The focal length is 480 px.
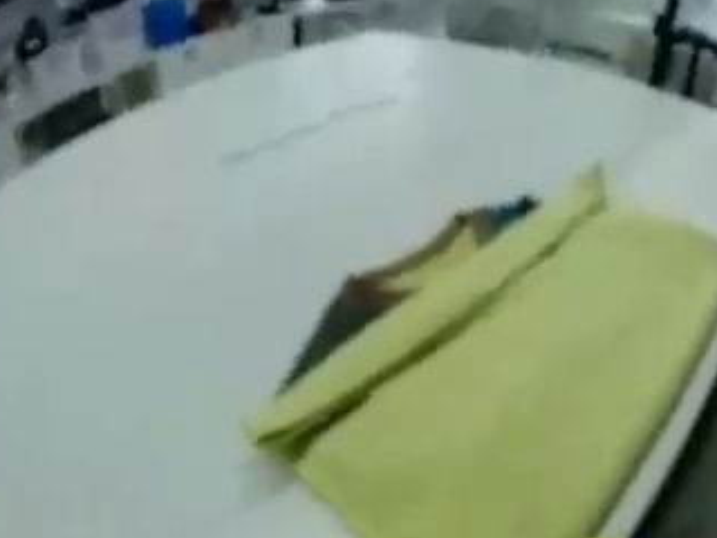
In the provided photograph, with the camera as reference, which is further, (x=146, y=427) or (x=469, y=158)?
(x=469, y=158)

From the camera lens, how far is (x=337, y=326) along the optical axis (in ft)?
1.04

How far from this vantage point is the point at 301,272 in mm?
377

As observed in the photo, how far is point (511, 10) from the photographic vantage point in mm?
3038

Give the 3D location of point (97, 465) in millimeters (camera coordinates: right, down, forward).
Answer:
(-177, 112, 256)

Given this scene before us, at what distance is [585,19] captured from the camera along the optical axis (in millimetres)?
3981

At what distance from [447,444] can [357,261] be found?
7.15 inches

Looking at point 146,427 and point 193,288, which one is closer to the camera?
point 146,427

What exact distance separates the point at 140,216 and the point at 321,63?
0.65 metres

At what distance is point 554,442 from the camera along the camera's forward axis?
0.727ft

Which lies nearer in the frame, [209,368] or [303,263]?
[209,368]

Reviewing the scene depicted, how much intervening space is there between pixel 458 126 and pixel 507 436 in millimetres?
462

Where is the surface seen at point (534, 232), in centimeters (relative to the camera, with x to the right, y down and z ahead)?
(14.0, -3.2, 36.5)

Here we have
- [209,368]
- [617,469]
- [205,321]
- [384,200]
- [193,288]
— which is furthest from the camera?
[384,200]

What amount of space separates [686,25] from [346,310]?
0.94 metres

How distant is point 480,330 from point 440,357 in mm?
35

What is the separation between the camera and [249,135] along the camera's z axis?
0.67 meters

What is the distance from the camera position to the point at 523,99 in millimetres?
684

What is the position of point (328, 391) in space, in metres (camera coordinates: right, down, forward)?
(-0.018, 0.066, 0.256)

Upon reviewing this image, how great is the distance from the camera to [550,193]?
1.424 ft

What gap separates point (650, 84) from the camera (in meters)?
0.93

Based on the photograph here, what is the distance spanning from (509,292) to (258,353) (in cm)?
17.8

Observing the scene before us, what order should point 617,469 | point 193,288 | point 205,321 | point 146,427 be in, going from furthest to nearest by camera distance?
1. point 193,288
2. point 205,321
3. point 146,427
4. point 617,469
